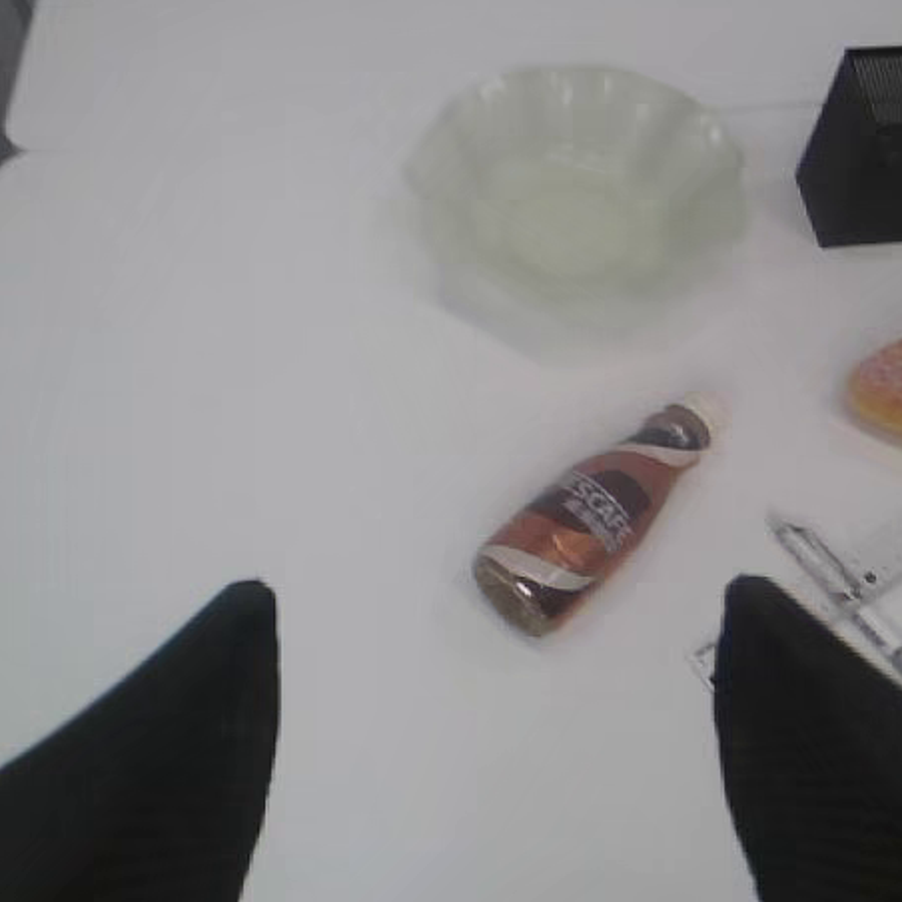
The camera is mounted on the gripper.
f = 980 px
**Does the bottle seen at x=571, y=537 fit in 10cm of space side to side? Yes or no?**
Yes

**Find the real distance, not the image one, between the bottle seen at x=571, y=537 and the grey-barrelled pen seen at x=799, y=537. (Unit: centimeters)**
Roughly 14.1cm

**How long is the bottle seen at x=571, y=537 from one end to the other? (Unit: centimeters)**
Roughly 16.8cm

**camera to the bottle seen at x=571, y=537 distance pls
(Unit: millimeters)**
Roughly 483mm

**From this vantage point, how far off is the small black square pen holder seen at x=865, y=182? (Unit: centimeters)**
Roughly 61.1cm

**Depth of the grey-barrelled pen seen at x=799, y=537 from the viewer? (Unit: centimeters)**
Roughly 54.0cm

